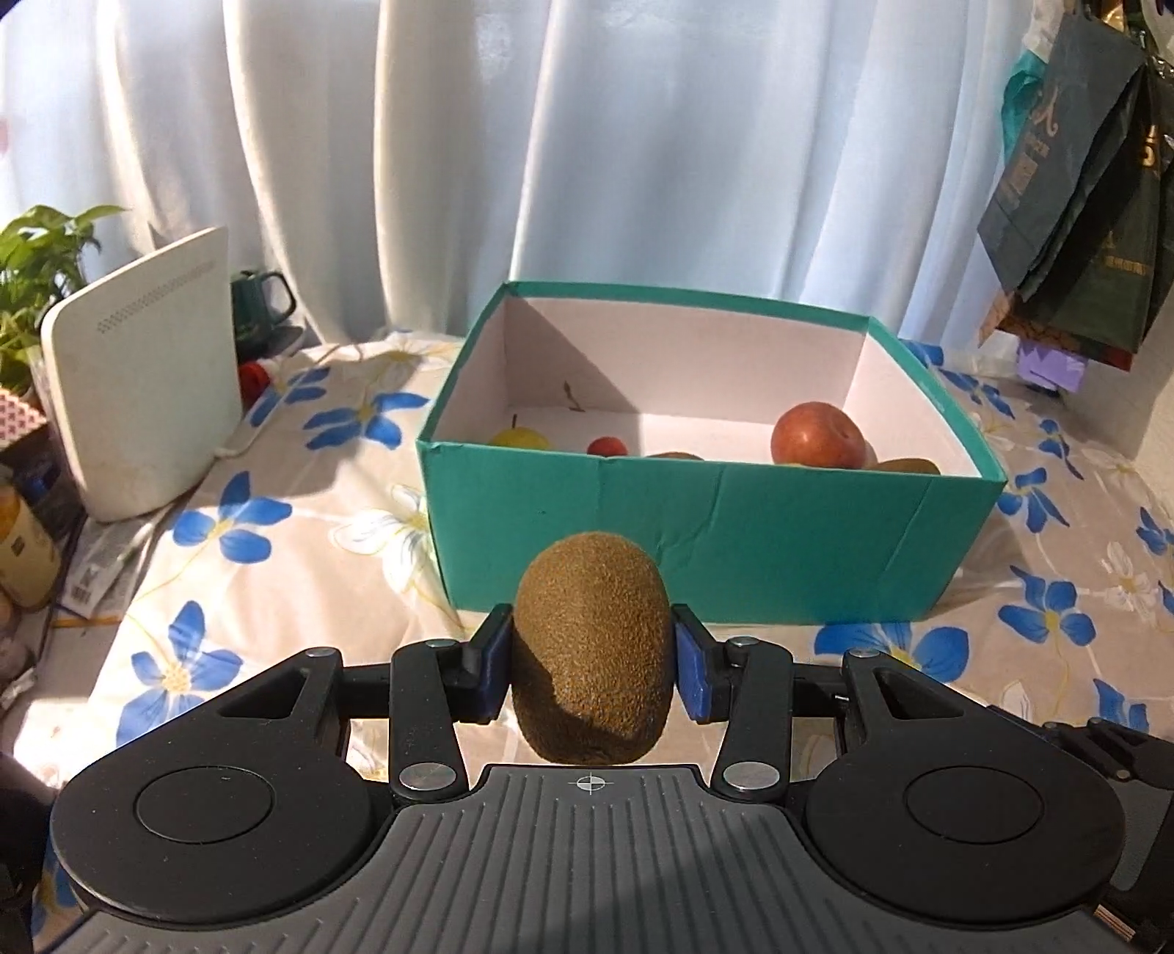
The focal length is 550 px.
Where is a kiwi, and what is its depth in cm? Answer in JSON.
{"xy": [591, 646], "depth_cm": 11.2}
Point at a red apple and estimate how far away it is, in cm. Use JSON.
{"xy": [814, 435], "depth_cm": 33.8}
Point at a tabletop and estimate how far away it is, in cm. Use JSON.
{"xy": [307, 515], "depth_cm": 33.2}
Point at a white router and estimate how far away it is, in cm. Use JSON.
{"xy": [141, 374], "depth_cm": 29.0}
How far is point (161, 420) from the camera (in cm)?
31.7
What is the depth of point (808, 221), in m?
0.54
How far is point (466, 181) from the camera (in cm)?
47.0
